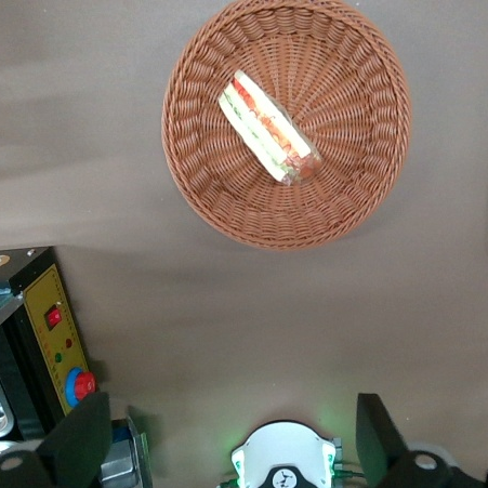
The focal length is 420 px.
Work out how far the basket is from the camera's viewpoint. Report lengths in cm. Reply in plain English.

As far as I can tell, the basket is 54.7 cm from the camera.

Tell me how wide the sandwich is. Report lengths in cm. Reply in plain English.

The sandwich is roughly 5.5 cm across.

